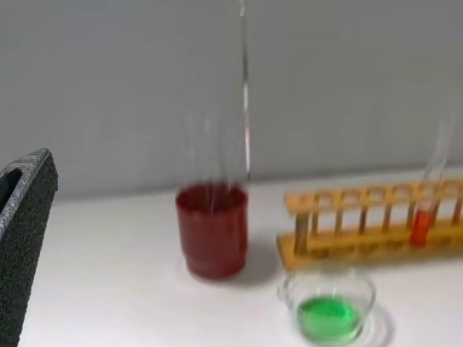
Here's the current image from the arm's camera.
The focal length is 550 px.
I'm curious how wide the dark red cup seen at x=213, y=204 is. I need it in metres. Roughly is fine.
roughly 0.07m
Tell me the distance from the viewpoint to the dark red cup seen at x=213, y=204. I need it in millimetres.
roughly 629mm
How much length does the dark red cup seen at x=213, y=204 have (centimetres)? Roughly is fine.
roughly 11cm
